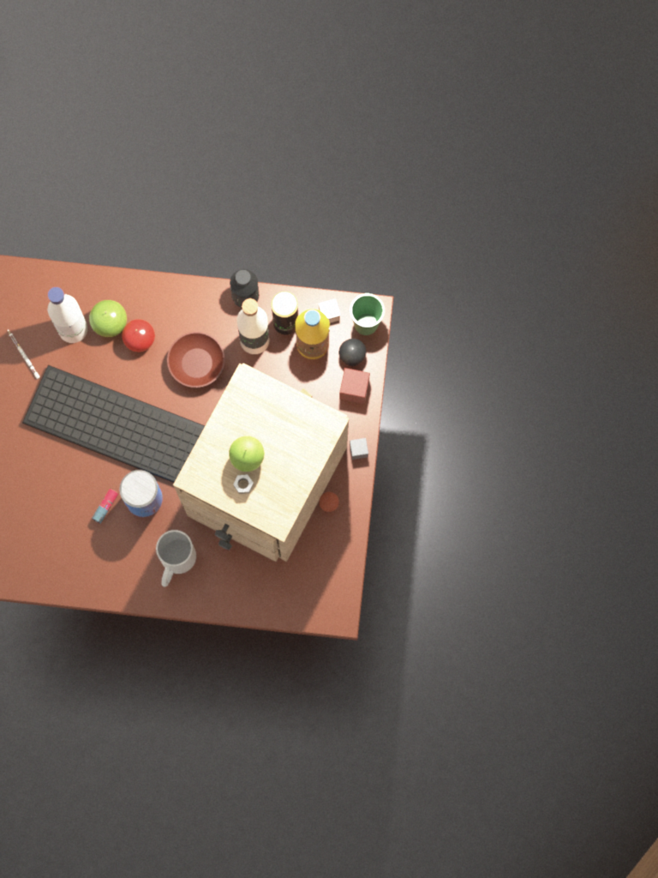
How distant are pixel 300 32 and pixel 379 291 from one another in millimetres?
746

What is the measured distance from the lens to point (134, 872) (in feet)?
13.247

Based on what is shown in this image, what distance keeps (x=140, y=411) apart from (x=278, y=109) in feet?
4.343

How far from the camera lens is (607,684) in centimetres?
413.9

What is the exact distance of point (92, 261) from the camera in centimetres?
437.4

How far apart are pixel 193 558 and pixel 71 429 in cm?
36.8

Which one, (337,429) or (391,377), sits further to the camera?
(391,377)

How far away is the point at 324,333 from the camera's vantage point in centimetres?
336.3

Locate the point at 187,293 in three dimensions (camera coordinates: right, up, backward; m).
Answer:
(-0.292, 0.299, -3.520)

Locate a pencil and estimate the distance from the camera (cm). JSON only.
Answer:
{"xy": [23, 355], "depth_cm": 348.3}

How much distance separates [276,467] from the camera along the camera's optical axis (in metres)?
3.195

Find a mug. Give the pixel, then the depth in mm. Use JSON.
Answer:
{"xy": [175, 554], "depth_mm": 3396}

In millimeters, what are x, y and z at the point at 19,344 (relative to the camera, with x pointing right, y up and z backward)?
(-633, 193, -3495)

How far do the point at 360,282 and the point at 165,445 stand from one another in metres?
1.098

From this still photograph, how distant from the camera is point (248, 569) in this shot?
11.133ft

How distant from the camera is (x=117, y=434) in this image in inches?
135.29

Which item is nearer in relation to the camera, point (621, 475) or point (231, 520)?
point (231, 520)

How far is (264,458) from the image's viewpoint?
3.199 meters

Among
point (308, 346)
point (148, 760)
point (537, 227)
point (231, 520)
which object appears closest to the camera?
point (231, 520)
